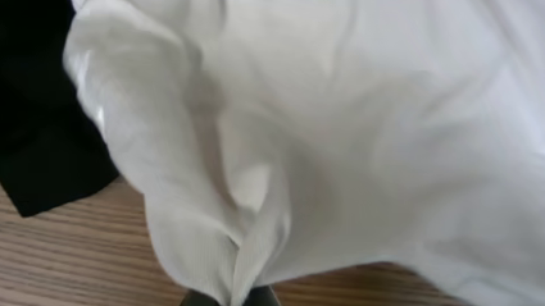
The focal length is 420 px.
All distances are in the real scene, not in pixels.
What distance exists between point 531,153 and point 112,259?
1.168ft

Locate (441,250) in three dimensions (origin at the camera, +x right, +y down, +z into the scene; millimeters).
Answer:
(141, 82, 366)

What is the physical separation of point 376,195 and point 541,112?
154 mm

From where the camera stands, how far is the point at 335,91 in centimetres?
32.3

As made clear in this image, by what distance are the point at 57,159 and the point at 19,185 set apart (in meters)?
0.040

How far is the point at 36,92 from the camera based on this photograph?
0.244 meters

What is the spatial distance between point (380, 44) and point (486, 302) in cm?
24.4

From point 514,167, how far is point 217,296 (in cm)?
36.1

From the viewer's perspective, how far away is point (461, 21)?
332 millimetres

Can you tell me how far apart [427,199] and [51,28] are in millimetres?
308

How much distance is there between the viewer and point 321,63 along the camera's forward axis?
31.7 cm

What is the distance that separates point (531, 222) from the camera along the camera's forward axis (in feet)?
1.247

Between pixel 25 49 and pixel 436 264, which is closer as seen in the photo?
pixel 25 49

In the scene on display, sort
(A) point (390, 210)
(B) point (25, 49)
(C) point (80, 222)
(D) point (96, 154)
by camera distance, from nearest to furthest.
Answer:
1. (B) point (25, 49)
2. (D) point (96, 154)
3. (C) point (80, 222)
4. (A) point (390, 210)

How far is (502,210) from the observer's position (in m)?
0.373

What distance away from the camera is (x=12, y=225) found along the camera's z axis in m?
0.302

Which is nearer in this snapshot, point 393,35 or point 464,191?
point 393,35

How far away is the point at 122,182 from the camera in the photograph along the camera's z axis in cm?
31.2

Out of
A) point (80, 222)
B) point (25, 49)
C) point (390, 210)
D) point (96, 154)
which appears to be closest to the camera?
point (25, 49)

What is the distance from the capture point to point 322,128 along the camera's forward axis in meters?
0.325

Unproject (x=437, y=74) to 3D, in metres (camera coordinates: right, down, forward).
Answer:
(0.129, -0.062, 0.339)

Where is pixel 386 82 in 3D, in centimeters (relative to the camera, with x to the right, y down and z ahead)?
(8.8, -5.5, 33.2)

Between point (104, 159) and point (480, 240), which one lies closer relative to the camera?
point (104, 159)
